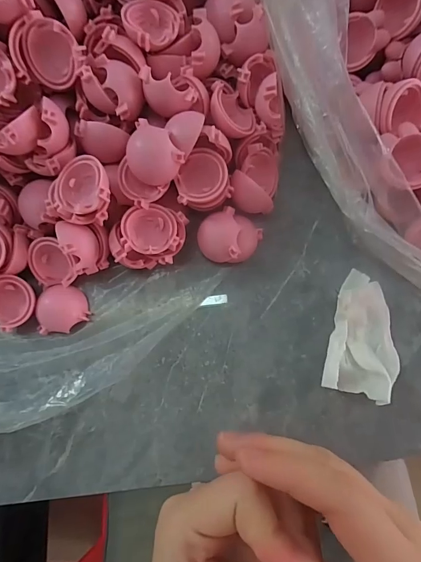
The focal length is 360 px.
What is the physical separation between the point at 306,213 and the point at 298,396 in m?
0.11

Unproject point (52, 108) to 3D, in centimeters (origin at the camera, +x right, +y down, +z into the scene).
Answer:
(-7.8, -8.5, 18.5)

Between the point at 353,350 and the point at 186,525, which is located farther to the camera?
the point at 353,350

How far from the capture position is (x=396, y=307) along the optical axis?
211 mm

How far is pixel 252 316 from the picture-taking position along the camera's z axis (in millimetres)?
215

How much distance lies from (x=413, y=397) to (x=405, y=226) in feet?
0.33

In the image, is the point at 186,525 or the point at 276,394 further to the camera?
the point at 276,394

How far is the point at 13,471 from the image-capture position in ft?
0.65

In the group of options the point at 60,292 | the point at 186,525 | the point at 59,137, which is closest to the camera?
the point at 186,525

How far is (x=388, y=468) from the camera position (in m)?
0.34

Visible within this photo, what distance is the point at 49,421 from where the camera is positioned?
8.03 inches

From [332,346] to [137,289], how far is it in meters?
0.12

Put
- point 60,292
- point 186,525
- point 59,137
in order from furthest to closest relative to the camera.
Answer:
point 60,292, point 59,137, point 186,525

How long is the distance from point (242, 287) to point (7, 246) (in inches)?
5.35

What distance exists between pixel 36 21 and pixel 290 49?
12.8 centimetres

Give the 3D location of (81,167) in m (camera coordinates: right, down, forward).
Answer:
(-0.066, -0.058, 0.190)

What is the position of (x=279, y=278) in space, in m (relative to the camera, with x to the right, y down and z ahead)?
(0.043, -0.001, 0.220)

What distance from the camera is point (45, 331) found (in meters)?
0.21

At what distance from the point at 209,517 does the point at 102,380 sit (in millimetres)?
100

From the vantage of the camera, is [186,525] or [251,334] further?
[251,334]

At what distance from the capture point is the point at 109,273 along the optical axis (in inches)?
8.84

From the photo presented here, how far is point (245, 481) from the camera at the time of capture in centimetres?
13.7

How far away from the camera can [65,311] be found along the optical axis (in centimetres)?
21.0
